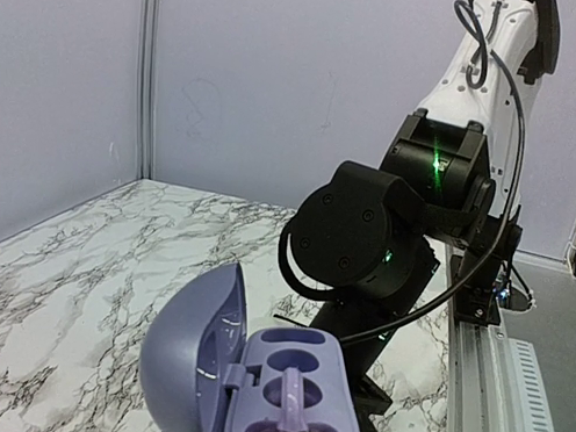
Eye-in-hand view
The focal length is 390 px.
<question>Depth reading at the point at (188,266)? A rough figure will do.</question>
<answer>56 cm</answer>
<question>Which one's nearer, the point at (234,286) or the point at (439,369)?</question>
<answer>the point at (234,286)</answer>
<question>Find which of the point at (214,403) and the point at (124,150) lies farther from the camera.</question>
<answer>the point at (124,150)</answer>
<question>what is distance of the point at (273,382) to the camera
A rough figure will do.</question>
<answer>8 cm</answer>
<question>what depth is the point at (86,416) at
A rough figure will do.</question>
<answer>29 cm</answer>
